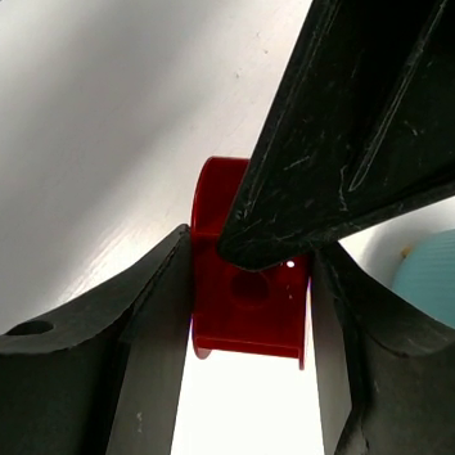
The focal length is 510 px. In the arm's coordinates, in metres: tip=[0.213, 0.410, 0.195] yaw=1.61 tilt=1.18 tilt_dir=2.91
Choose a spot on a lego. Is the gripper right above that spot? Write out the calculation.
Lego: pixel (249, 310)
Spot straight below the gripper: (252, 238)
Gap right in the image ≈ -0.008 m
Gap up in the image ≈ -0.021 m
Image right, in the arm's axes = (cos(yaw), sin(yaw)) = (cos(1.61), sin(1.61)) = (-0.039, 0.999)
Image up, in the arm's axes = (-sin(yaw), cos(yaw)) = (-0.999, -0.039)
Move = gap right × image right + gap up × image up = -0.008 × (-0.039, 0.999) + (-0.021) × (-0.999, -0.039) = (0.021, -0.007) m
Goal = tip + move = (0.213, 0.410) + (0.021, -0.007) = (0.234, 0.403) m
Distance to move = √(0.021² + (-0.007)²) = 0.022 m
Lined up (within 0.02 m)? 0.022 ≥ 0.02, so no
